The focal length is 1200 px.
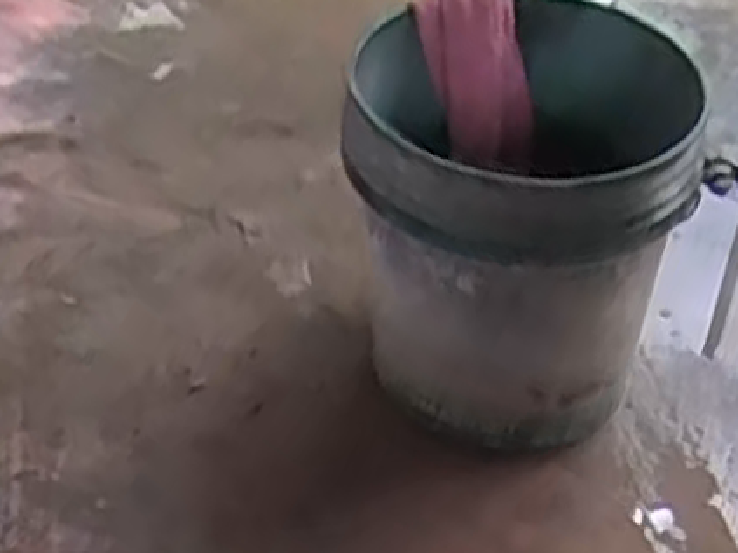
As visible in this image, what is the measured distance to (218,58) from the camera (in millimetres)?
1622

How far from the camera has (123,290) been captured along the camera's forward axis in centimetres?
131.4

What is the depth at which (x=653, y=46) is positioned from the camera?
3.516ft

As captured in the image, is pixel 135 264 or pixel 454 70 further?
pixel 135 264

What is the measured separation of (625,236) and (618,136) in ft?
0.534

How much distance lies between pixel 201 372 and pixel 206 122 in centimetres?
49.0

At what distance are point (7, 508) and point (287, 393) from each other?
0.267 m

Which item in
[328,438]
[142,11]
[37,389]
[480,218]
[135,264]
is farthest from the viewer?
[142,11]

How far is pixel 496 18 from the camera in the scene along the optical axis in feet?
3.714

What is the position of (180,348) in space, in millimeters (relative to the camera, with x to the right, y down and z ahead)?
(-189, 73, 1230)

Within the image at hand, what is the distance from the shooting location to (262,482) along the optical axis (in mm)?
1061

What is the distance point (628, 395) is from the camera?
1.206 meters

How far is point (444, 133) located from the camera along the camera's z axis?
1182 mm

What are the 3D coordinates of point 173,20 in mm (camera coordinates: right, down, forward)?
(-275, -362, 1776)

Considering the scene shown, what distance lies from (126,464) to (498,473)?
34.3cm

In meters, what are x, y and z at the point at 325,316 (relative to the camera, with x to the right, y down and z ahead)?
(-0.046, 0.044, 1.303)

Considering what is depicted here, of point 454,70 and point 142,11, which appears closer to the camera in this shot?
point 454,70

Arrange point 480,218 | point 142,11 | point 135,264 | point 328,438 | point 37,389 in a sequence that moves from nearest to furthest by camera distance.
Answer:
point 480,218, point 328,438, point 37,389, point 135,264, point 142,11

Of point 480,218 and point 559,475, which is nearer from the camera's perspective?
point 480,218

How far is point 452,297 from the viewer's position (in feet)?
3.316

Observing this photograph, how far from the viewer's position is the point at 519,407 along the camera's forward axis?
3.566 feet

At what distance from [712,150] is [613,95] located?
50.7cm

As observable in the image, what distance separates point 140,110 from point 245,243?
33.0 centimetres
